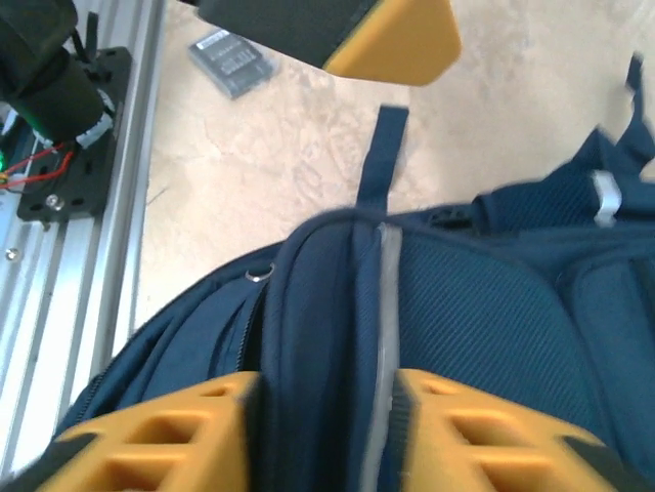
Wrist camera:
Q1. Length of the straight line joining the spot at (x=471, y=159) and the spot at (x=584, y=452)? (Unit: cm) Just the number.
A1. 29.3

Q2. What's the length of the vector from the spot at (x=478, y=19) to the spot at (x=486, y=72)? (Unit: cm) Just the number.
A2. 7.4

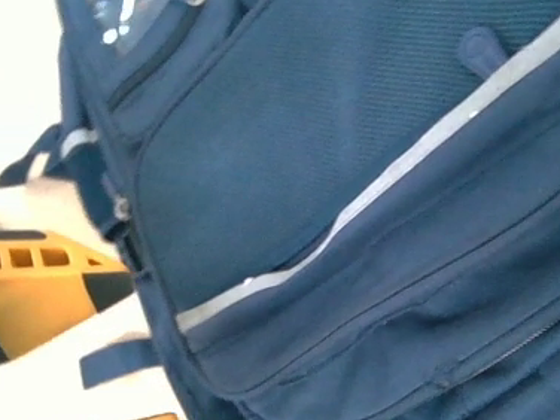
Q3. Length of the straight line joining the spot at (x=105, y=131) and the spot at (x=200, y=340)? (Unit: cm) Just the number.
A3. 16.6

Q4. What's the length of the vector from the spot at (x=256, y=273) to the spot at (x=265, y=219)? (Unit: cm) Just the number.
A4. 2.5

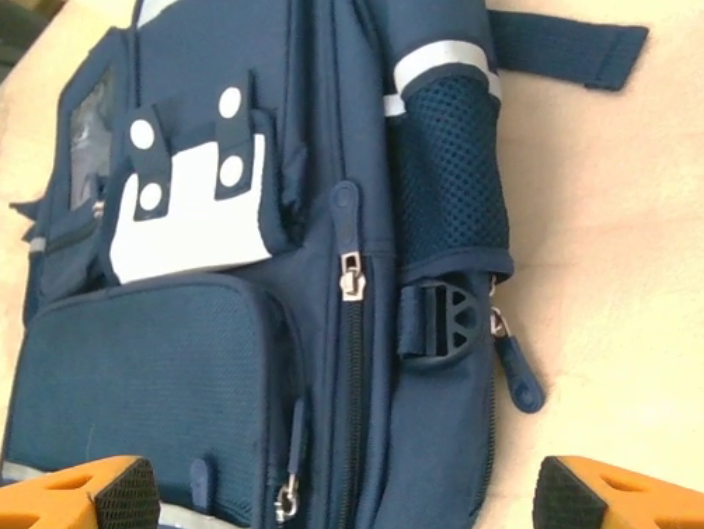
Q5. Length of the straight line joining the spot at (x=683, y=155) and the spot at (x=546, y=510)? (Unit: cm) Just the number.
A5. 16.3

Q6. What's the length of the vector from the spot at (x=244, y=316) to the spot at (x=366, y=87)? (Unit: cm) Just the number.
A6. 10.5

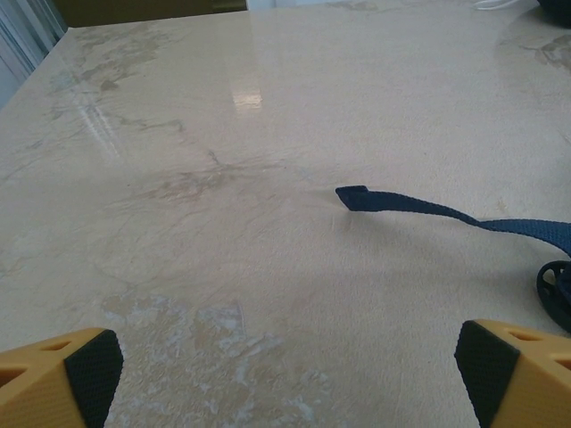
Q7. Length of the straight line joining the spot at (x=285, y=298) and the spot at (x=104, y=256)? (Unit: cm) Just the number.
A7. 10.4

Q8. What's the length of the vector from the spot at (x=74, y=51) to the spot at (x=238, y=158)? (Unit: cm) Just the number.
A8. 26.3

